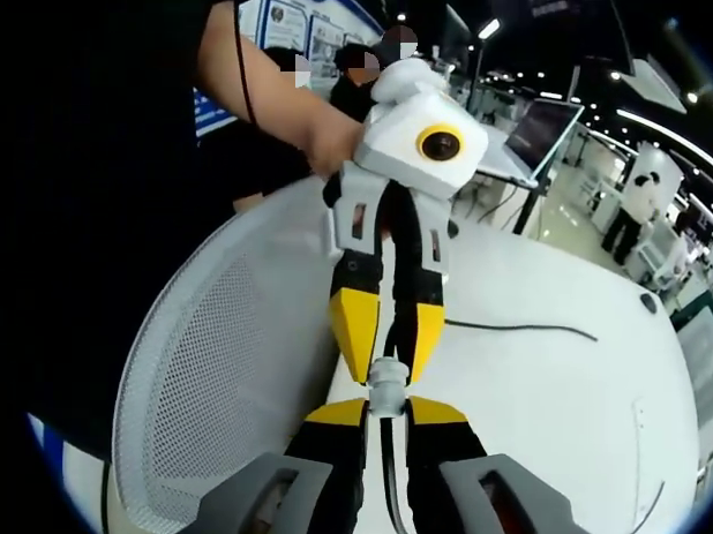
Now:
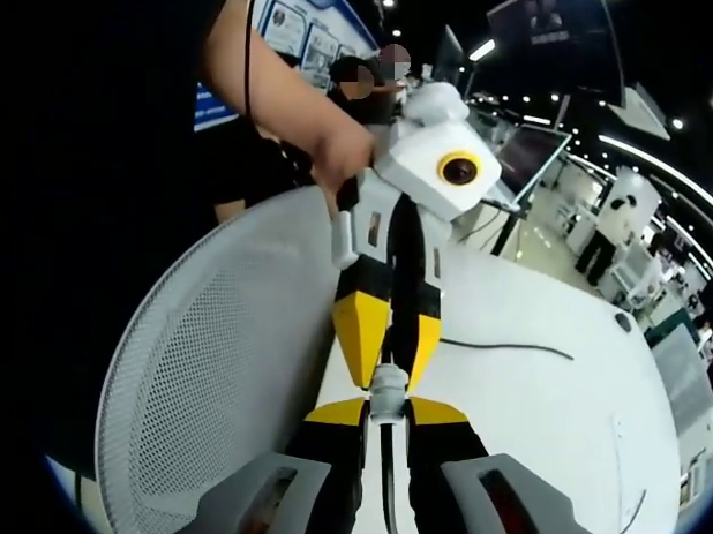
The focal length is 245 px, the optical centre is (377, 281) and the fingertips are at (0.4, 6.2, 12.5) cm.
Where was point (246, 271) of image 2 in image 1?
[259, 261]
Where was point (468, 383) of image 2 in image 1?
[486, 368]
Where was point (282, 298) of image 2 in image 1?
[296, 286]
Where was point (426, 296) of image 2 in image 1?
[425, 283]
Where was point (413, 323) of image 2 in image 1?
[412, 313]
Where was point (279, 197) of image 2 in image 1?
[285, 189]
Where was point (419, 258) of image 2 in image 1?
[414, 243]
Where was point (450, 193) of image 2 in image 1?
[435, 170]
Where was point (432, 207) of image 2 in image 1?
[422, 187]
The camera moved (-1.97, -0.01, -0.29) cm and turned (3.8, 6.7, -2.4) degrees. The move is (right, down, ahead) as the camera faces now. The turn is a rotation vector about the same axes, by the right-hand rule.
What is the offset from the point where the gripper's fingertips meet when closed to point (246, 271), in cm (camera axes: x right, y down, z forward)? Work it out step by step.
In image 1: (259, 261)
Lens distortion: too large to triangulate
Depth by eye ≈ 22.9 cm
Right of the camera ≈ -13.7 cm
Down from the camera ≈ -1.0 cm
From the fingertips = (right, down, depth) - fingertips = (-13.7, -1.0, 22.9) - (0.4, 6.2, 12.5) = (-14.1, -7.2, 10.4) cm
If I closed now, would that point be between the fingertips? no
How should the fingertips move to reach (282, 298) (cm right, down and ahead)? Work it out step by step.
In image 1: (296, 286)
Lens distortion: too large to triangulate
Depth by eye ≈ 27.7 cm
Right of the camera ≈ -11.5 cm
Down from the camera ≈ 2.0 cm
From the fingertips = (right, down, depth) - fingertips = (-11.5, 2.0, 27.7) - (0.4, 6.2, 12.5) = (-11.9, -4.2, 15.2) cm
If I closed now, would that point be between the fingertips? no
